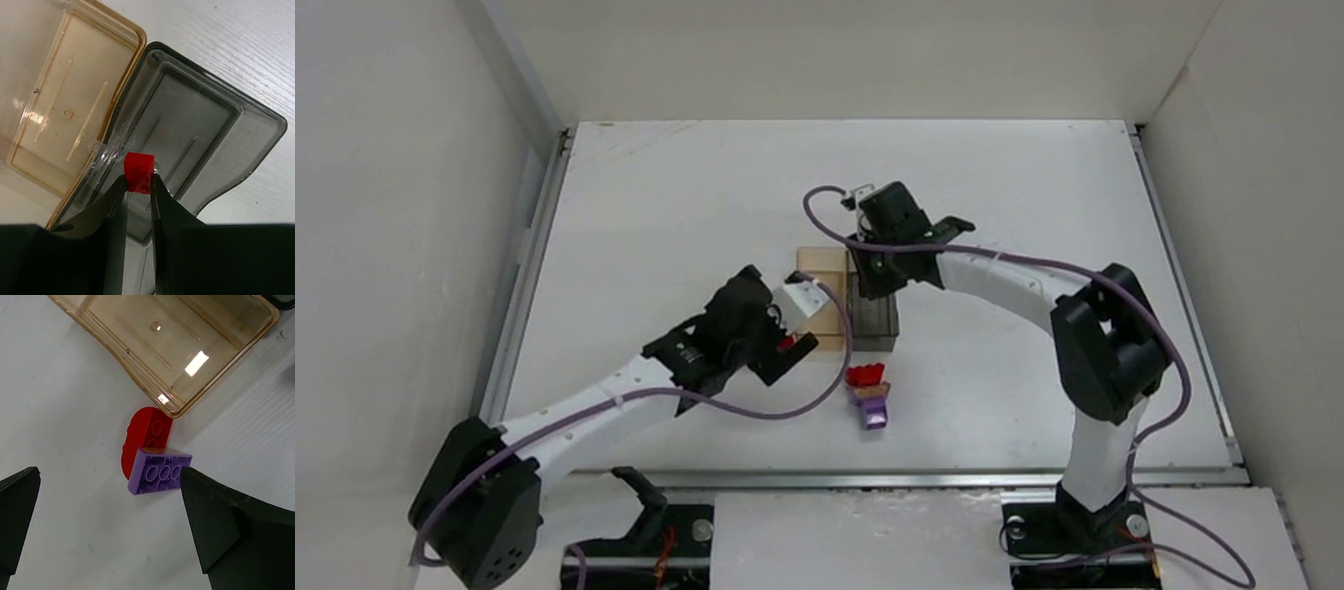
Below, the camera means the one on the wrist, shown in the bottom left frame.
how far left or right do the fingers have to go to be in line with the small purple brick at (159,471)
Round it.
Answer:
0.04 metres right
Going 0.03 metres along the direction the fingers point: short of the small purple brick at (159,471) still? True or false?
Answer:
False
